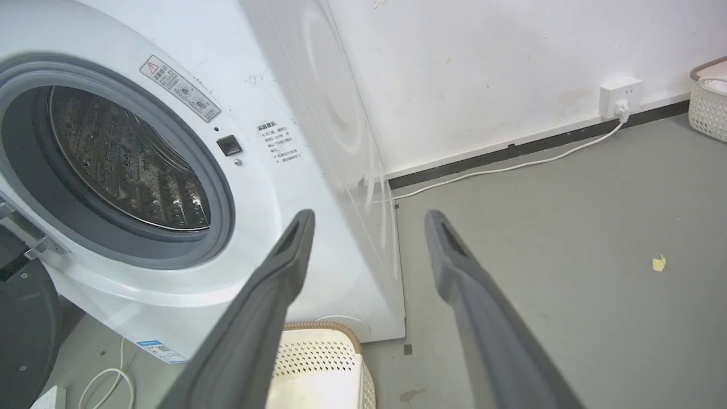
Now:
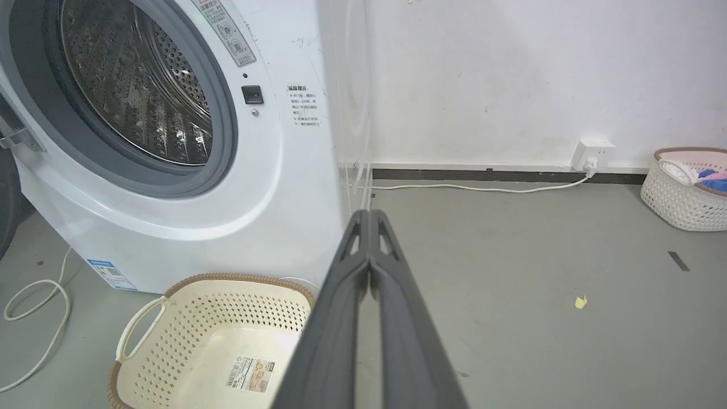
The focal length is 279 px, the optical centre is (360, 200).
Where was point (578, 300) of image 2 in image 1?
[655, 261]
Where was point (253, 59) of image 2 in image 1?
[218, 111]
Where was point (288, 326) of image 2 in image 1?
[340, 367]
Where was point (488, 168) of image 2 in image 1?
[510, 144]
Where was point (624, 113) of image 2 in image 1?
[640, 42]
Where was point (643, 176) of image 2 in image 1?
[685, 102]
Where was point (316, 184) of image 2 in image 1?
[319, 216]
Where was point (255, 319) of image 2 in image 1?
[306, 367]
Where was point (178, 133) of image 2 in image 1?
[194, 199]
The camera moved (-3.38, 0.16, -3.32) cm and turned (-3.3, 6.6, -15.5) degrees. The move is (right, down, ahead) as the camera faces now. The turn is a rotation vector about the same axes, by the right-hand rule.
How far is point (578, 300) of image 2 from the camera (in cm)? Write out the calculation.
Match in image 1: (655, 261)
Lens distortion: too large to triangulate
Depth by eye: about 60.5 cm
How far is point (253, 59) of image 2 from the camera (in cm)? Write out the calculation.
Match in image 1: (218, 111)
Lens distortion: small
Without the rotation = (218, 111) rotated by (3.3, -6.6, 15.5) degrees = (206, 44)
Parallax in x = 206 - 253 = -47 px
Pixels from centre = 206 - 360 = -154 px
Depth = (focal length * move right - pixels from centre * move ahead) / parallax = (279 * (-3.38) - (-154) * (-3.32)) / (-47) = (-943.02 - 511.28) / (-47) = -1454.3 / (-47) = 30.9 cm
